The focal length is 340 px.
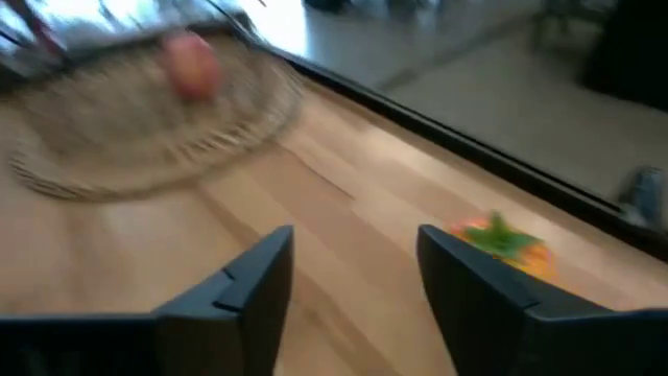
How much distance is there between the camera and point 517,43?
2570 millimetres

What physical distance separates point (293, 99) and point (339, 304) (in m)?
0.24

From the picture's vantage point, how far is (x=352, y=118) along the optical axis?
0.36 meters

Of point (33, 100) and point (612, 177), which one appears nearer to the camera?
point (33, 100)

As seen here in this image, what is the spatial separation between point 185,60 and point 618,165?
2058 mm

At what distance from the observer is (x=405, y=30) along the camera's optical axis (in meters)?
2.67

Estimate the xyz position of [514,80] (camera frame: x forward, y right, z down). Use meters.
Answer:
(2.189, 1.203, -0.707)

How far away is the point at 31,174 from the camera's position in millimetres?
287

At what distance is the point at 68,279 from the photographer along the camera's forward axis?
0.23 meters

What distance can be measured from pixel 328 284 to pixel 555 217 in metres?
0.19

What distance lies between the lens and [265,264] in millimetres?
77

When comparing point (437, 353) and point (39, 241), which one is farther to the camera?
point (39, 241)

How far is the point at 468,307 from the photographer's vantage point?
0.250 feet

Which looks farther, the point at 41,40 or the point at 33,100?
the point at 41,40

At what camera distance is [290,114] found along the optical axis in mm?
364

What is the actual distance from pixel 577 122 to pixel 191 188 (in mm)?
2253

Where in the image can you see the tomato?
(499, 243)

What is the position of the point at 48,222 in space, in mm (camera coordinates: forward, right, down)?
(261, -216, 25)
